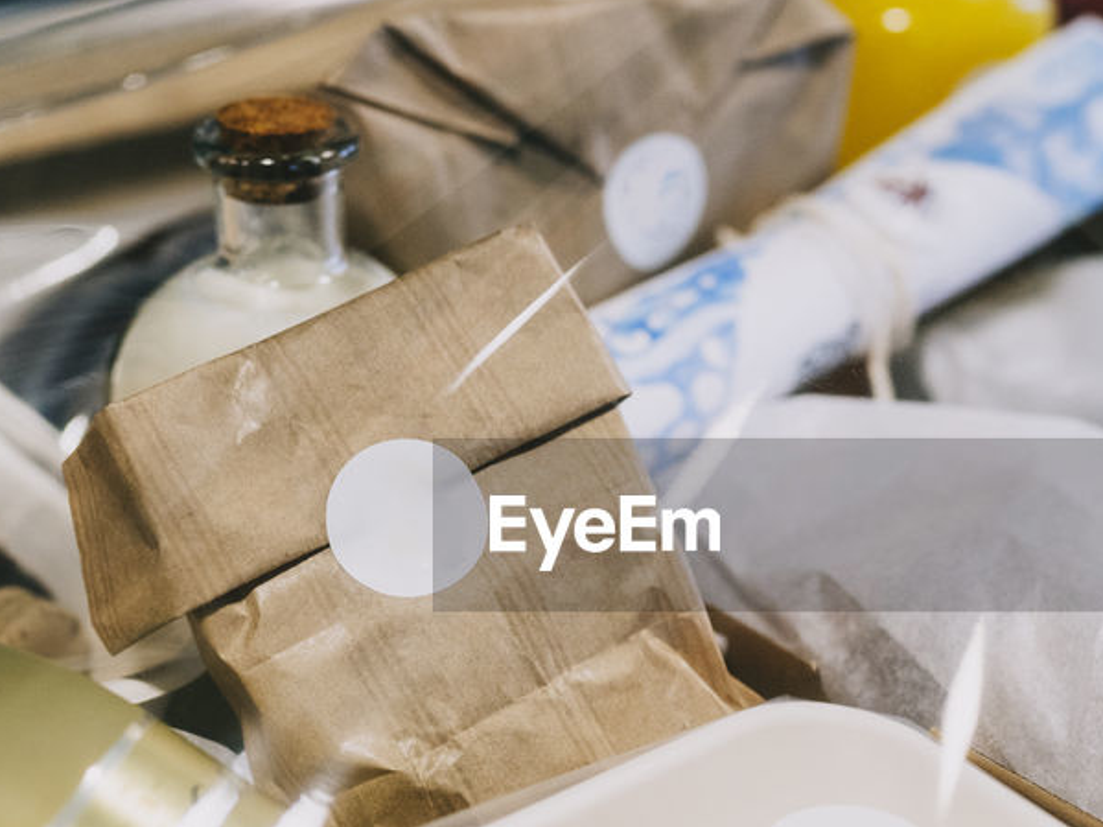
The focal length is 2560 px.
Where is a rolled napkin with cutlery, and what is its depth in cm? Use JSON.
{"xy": [897, 231], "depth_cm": 49.6}
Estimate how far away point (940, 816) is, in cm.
39.5
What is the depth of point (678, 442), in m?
0.452
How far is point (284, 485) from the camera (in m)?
0.384
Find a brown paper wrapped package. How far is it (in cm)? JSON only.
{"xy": [363, 651], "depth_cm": 39.0}
